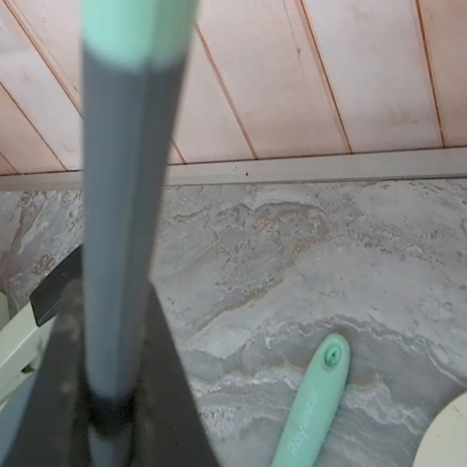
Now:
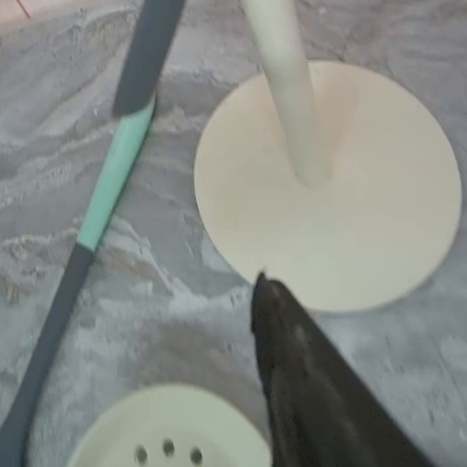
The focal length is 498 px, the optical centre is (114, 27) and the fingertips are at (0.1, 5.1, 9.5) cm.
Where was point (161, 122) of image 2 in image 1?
[358, 396]
